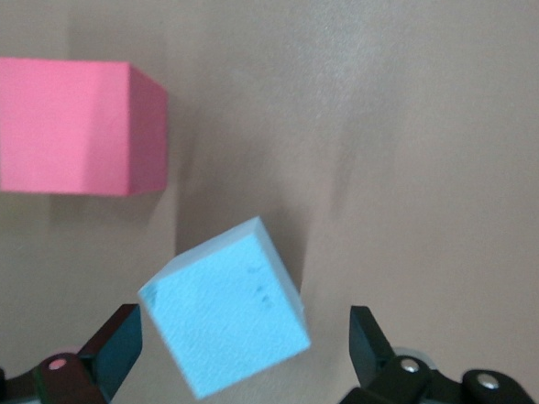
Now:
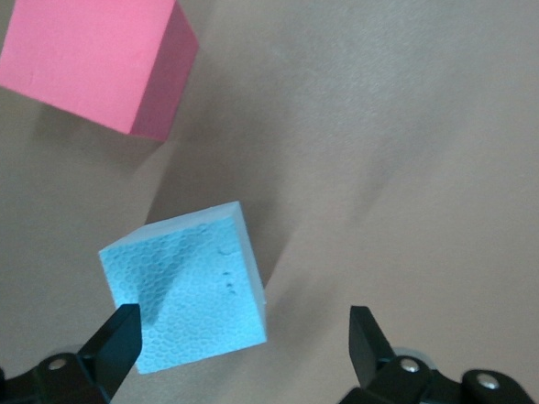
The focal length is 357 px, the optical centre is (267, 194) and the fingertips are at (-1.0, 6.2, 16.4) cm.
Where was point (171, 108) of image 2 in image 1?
[161, 156]
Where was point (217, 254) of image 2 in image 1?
[247, 272]
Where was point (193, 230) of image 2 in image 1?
[221, 254]
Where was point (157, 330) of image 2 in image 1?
[206, 354]
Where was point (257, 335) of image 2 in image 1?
[300, 342]
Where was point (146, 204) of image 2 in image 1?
[169, 248]
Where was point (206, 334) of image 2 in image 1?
[252, 350]
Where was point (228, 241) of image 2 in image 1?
[256, 257]
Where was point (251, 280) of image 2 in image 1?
[285, 290]
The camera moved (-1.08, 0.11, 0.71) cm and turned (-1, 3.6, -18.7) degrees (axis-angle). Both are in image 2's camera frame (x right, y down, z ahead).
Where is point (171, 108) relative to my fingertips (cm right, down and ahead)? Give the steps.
In image 1: (161, 156)
Lens distortion: small
Corrected for the turn = (161, 156) rotated by (1, -3.6, 18.7) degrees = (156, 113)
Shift in x = 156 - 171 = -15 px
Pixels from centre = 156 - 267 = -111 px
Depth = (focal length * move right - pixels from centre * move ahead) / shift = (357 * (-1.08) - (-111) * 0.71) / (-15) = (-385.56 - (-78.81)) / (-15) = -306.75 / (-15) = 20.4 cm
Right of the camera = (x - centre x) * depth / focal length = (171 - 267) * 20.4 / 357 = -5.5 cm
Down from the camera = (y - centre y) * depth / focal length = (108 - 194) * 20.4 / 357 = -4.9 cm
From the fingertips = (right, down, depth) - fingertips = (-5.5, -4.9, 20.4) - (-1.0, 6.2, 16.4) = (-4.5, -11.1, 4.0) cm
Is that point where the fingertips would close? no
